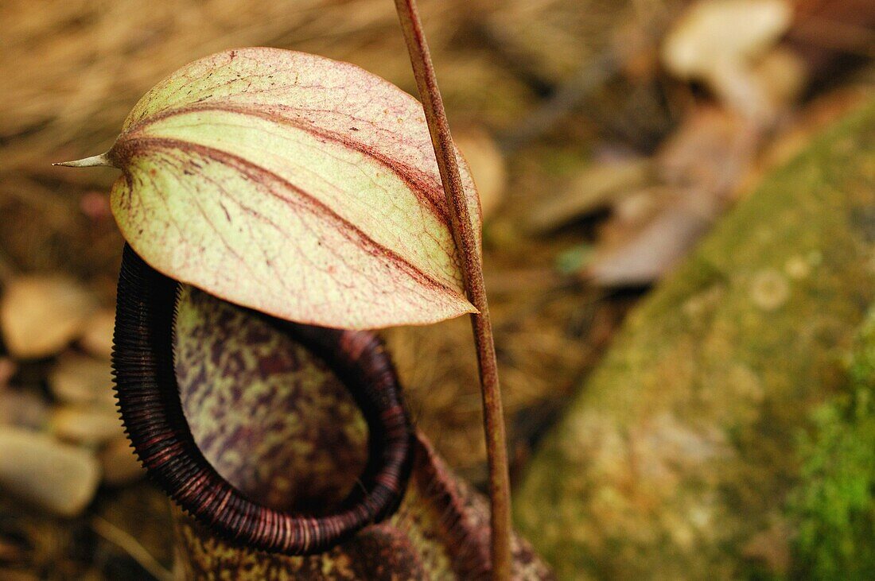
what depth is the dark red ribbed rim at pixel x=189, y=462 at 18.6 cm
